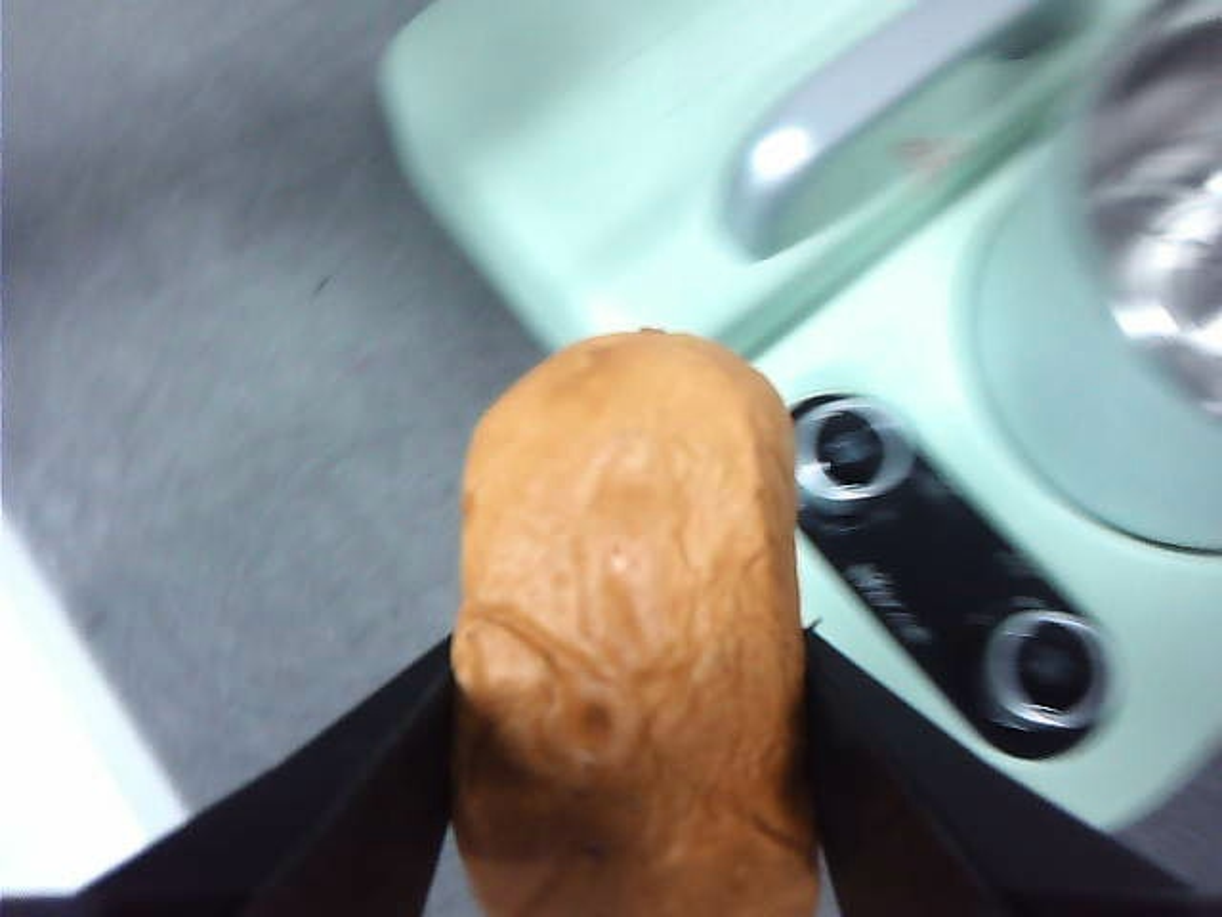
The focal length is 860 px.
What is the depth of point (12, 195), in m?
0.399
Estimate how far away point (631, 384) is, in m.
0.117
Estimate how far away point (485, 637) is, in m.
0.106
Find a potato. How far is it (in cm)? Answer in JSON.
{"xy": [631, 629], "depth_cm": 10.2}
